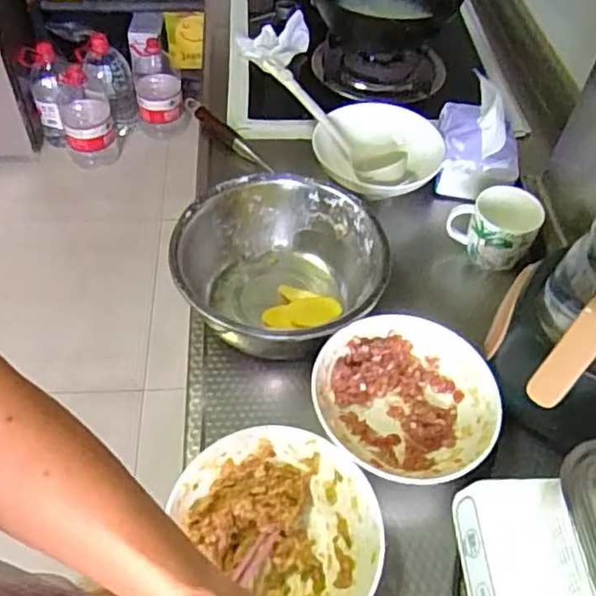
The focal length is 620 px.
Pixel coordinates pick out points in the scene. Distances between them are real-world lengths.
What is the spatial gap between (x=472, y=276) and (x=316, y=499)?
15.13 inches

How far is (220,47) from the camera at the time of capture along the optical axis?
4.878 feet

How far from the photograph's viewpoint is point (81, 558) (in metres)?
0.364

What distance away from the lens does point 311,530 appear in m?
0.575

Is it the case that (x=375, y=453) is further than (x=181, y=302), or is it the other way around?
(x=181, y=302)

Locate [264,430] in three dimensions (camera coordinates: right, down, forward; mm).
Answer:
(-31, 121, 580)

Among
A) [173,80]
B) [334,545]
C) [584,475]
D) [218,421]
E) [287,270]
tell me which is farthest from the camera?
[173,80]

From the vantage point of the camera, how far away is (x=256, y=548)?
0.548 m

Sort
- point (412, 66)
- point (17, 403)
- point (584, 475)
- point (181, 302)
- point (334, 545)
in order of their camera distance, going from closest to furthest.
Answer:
point (17, 403) < point (584, 475) < point (334, 545) < point (412, 66) < point (181, 302)

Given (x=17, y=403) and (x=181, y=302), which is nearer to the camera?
(x=17, y=403)

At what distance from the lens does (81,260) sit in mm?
1862

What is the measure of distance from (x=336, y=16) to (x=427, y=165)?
1.001ft

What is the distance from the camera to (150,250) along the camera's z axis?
1761 mm

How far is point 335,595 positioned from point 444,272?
443 mm

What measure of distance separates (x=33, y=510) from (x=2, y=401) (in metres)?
0.065

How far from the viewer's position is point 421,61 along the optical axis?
102.9 centimetres

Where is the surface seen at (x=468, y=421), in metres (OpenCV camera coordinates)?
(0.169, 0.121, 0.633)

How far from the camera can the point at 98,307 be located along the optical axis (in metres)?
1.769

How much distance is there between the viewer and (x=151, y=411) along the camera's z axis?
153.7 centimetres

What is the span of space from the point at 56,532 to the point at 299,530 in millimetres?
268

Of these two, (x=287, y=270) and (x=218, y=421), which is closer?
(x=218, y=421)

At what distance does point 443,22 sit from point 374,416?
640 mm

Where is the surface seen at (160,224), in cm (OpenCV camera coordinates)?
(-39.6, -21.0, 176.9)
